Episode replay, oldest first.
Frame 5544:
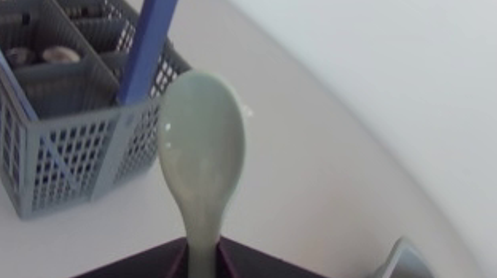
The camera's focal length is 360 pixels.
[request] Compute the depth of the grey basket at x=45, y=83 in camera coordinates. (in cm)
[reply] 22.4
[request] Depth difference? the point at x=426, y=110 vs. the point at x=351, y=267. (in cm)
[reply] 22.2
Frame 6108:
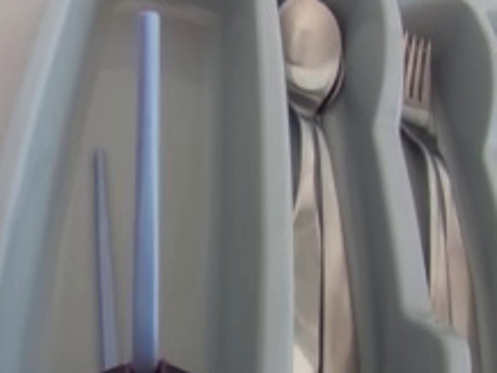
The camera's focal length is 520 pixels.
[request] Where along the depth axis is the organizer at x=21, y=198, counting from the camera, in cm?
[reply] 14.5
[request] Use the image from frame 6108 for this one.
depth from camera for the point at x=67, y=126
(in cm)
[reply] 21.0
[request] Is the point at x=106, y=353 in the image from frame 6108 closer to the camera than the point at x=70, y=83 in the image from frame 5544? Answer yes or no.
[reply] yes
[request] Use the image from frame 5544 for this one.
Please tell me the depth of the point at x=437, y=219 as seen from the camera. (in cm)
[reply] 61.2
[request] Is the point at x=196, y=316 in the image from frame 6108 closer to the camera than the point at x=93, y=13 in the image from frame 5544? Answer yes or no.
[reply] yes
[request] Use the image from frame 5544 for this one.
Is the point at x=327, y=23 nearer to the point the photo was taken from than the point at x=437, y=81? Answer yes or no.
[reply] no
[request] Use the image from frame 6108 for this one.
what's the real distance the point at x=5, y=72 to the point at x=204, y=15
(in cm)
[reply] 10.8
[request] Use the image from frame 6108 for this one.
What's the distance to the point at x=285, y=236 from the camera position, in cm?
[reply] 15.8
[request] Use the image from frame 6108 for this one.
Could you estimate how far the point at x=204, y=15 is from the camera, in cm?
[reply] 26.9
